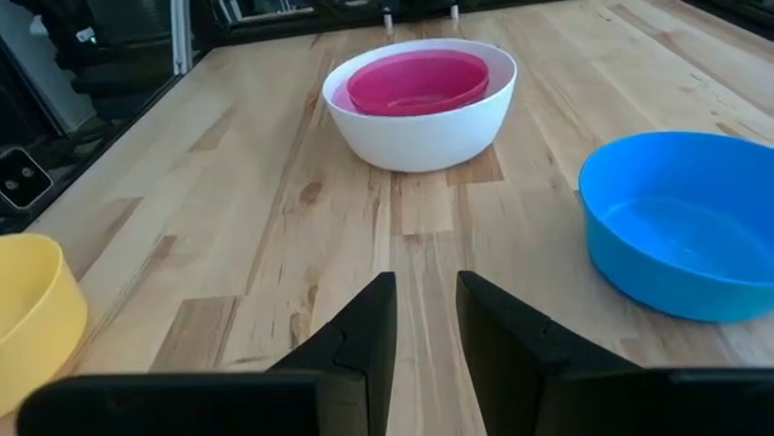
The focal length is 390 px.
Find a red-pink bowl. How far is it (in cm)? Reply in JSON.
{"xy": [419, 80], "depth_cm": 38.8}
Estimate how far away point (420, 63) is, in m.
0.381
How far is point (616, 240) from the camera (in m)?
0.191
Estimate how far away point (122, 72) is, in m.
0.730
